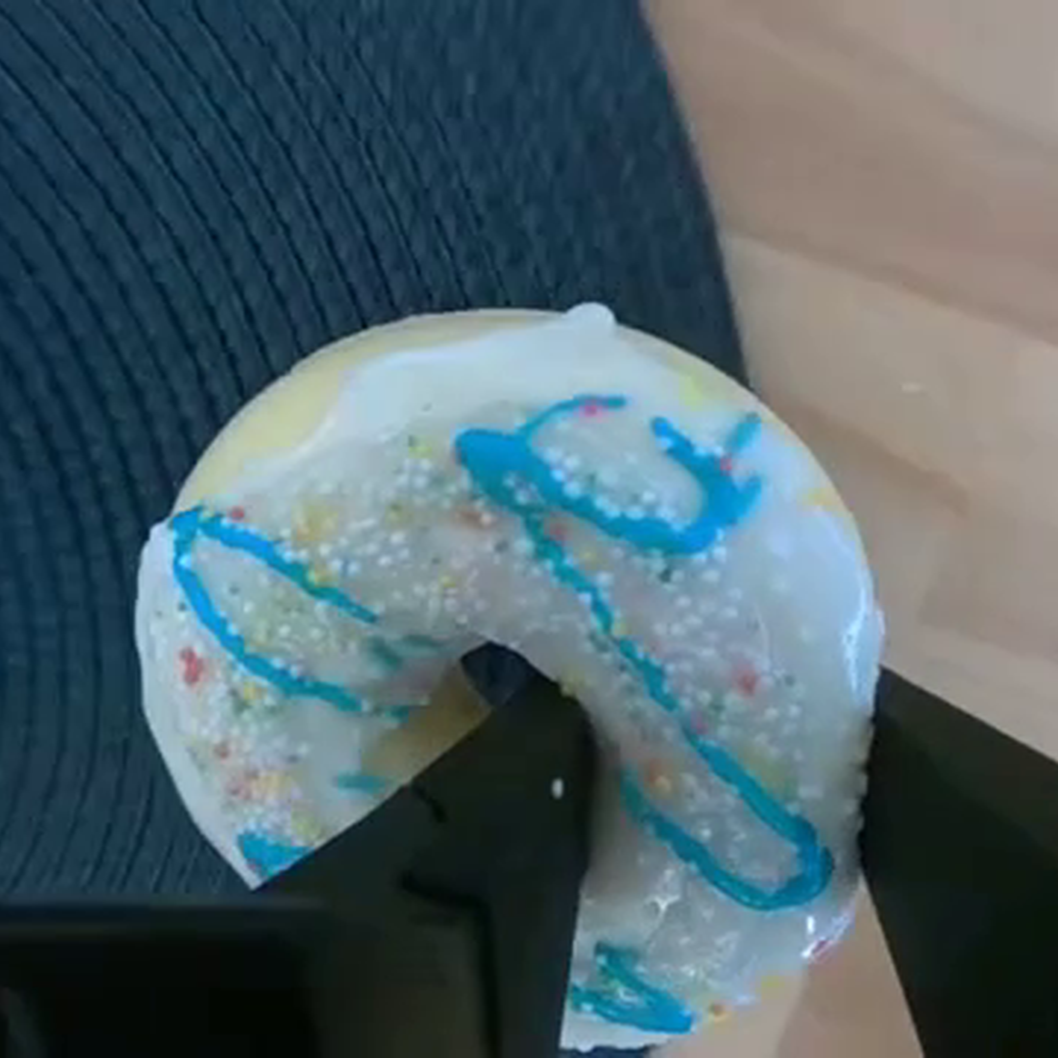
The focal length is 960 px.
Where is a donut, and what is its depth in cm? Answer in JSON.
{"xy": [506, 480], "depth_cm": 8.4}
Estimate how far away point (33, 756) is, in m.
0.13
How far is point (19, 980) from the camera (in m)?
0.04
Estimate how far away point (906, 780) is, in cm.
8.4
